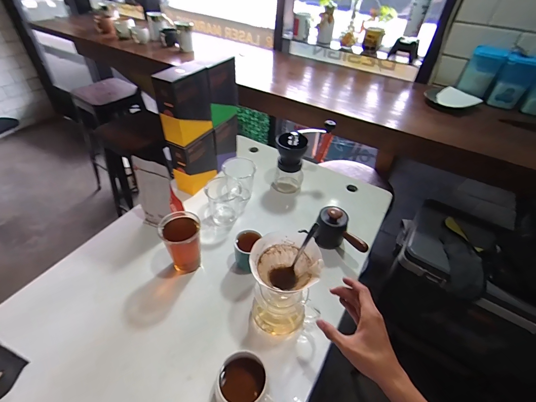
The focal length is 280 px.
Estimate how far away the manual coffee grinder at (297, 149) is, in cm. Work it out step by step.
Endpoints: (327, 119), (285, 193)
True span ~ 25.2 cm
Apparent span = sqrt((327 - 285)**2 + (193 - 119)**2) = 85 px
Distance from the camera = focal length * true span / apparent span = 280 * 25.2 / 85 = 83.0 cm
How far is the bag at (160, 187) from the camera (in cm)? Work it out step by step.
Endpoints: (133, 156), (156, 227)
True span ~ 18.1 cm
Apparent span = sqrt((156 - 133)**2 + (227 - 156)**2) = 75 px
Distance from the camera = focal length * true span / apparent span = 280 * 18.1 / 75 = 67.6 cm
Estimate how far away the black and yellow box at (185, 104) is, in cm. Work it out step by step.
Endpoints: (173, 66), (189, 143)
True span ~ 19.6 cm
Apparent span = sqrt((189 - 173)**2 + (143 - 66)**2) = 79 px
Distance from the camera = focal length * true span / apparent span = 280 * 19.6 / 79 = 69.5 cm
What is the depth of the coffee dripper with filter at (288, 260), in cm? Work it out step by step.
Endpoints: (249, 261), (322, 261)
True span ~ 13.0 cm
Apparent span = 322 - 249 = 73 px
Distance from the camera = focal length * true span / apparent span = 280 * 13.0 / 73 = 49.9 cm
